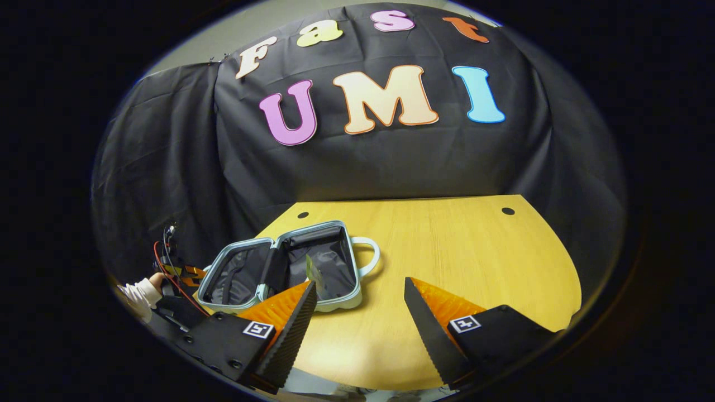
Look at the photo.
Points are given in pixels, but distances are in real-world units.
how far is it the spot at (356, 71) to the spot at (348, 268)
Answer:
83.9cm
how far away is the spot at (400, 138) from the spot at (346, 196)
Answer:
39.3cm
Is the distance from the camera to the spot at (279, 240) smaller than the distance from the camera to the spot at (348, 268)? Answer yes or no.
Answer:
No
